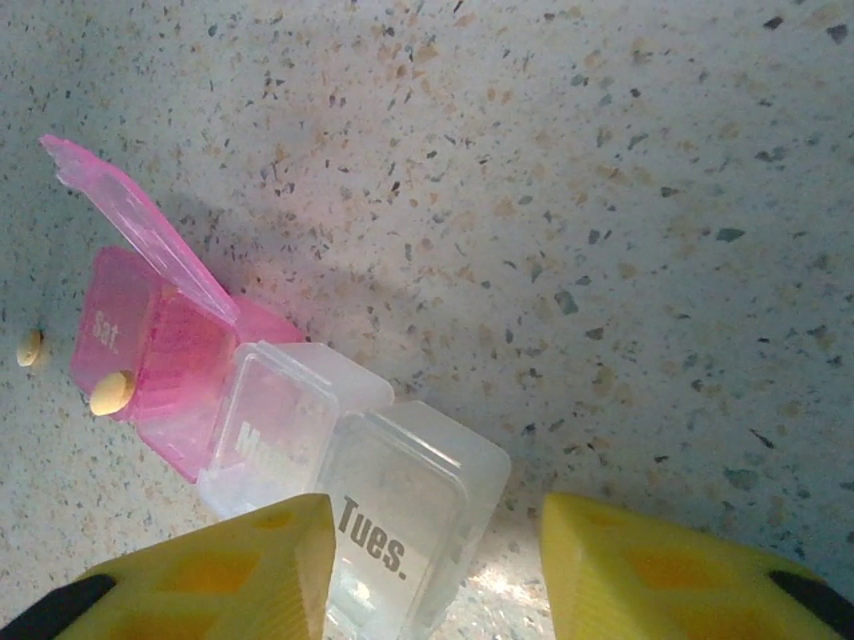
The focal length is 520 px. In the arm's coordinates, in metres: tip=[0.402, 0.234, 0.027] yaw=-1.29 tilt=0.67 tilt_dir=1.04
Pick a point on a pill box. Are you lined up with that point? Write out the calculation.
Pill box: pixel (335, 455)
Spot straight below the gripper: (436, 519)
Error right in the image ≈ -0.015 m
Error up in the image ≈ 0.012 m
Image right, in the arm's axes = (cos(yaw), sin(yaw)) = (cos(-1.29), sin(-1.29)) = (0.277, -0.961)
Image up, in the arm's axes = (-sin(yaw), cos(yaw)) = (0.961, 0.277)
Move = error right * image right + error up * image up = -0.015 * (0.277, -0.961) + 0.012 * (0.961, 0.277) = (0.007, 0.018) m
Goal = tip + move = (0.402, 0.234) + (0.007, 0.018) = (0.409, 0.252) m
Distance to move = sqrt(0.007^2 + 0.018^2) = 0.019 m
Lined up (within 0.02 m)? 0.019 < 0.02, so yes
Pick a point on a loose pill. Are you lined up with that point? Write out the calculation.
Loose pill: pixel (27, 350)
Spot straight below the gripper: (436, 519)
Error right in the image ≈ -0.177 m
Error up in the image ≈ 0.027 m
Image right, in the arm's axes = (cos(yaw), sin(yaw)) = (cos(-1.29), sin(-1.29)) = (0.277, -0.961)
Image up, in the arm's axes = (-sin(yaw), cos(yaw)) = (0.961, 0.277)
Move = error right * image right + error up * image up = -0.177 * (0.277, -0.961) + 0.027 * (0.961, 0.277) = (-0.023, 0.178) m
Goal = tip + move = (0.402, 0.234) + (-0.023, 0.178) = (0.379, 0.412) m
Distance to move = sqrt((-0.023)^2 + 0.178^2) = 0.179 m
Lined up (within 0.02 m)? 0.179 >= 0.02, so no
